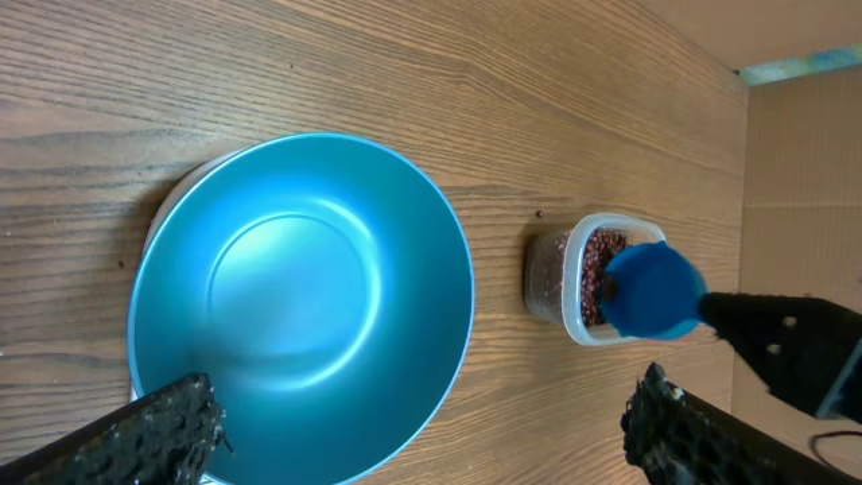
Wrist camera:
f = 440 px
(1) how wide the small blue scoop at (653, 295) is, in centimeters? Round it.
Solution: 8 cm or so.
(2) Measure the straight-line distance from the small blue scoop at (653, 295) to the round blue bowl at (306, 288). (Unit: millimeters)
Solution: Straight line: 291 mm.
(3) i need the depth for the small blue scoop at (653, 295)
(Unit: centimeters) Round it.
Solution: Depth: 38 cm.
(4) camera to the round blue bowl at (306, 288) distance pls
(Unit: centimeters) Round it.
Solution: The camera is 26 cm from the round blue bowl at (306, 288).
